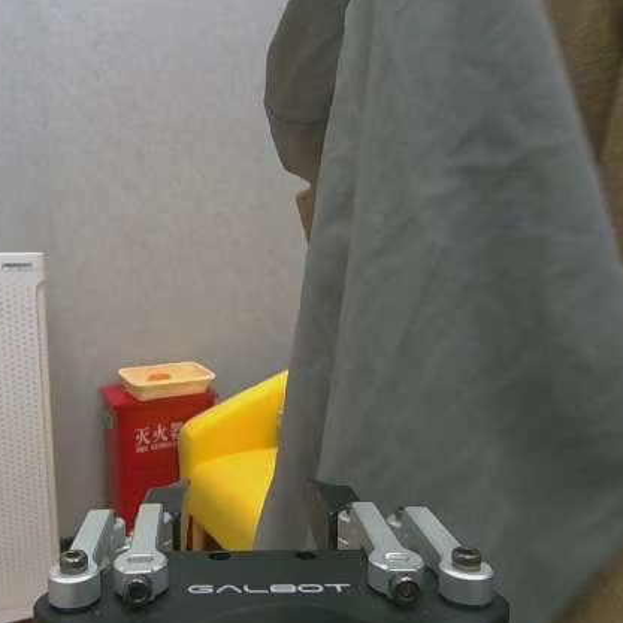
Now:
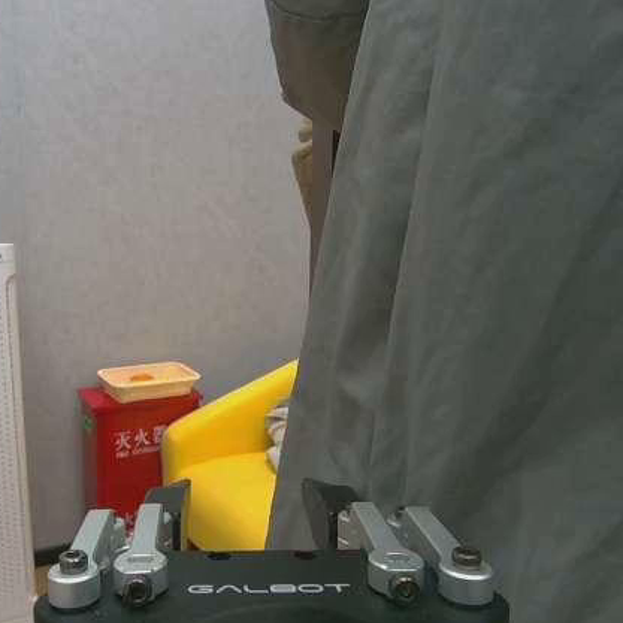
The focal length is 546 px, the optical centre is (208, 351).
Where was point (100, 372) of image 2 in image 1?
[121, 372]
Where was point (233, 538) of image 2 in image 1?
[246, 532]
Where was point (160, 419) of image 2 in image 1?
[177, 416]
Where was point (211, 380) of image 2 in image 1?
[225, 379]
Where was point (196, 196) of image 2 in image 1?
[212, 204]
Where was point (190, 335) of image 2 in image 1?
[205, 336]
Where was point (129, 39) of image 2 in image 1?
[149, 56]
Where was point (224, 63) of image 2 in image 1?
[239, 77]
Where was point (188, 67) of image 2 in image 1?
[205, 82]
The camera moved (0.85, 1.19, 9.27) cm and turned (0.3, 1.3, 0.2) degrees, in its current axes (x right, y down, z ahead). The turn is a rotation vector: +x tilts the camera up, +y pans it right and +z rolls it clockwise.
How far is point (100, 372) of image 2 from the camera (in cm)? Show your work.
In image 1: (121, 372)
Lens distortion: small
Corrected for the turn = (121, 372) rotated by (-0.3, -1.3, -0.2) degrees = (108, 375)
Shift in x = 108 - 100 = 8 px, too small to triangulate
Estimated depth ≈ 177.9 cm
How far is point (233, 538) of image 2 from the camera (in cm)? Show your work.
In image 1: (246, 532)
Lens distortion: small
Corrected for the turn = (246, 532) rotated by (-0.3, -1.3, -0.2) degrees = (234, 535)
Shift in y = 535 - 538 = -3 px, too small to triangulate
Estimated depth ≈ 129.3 cm
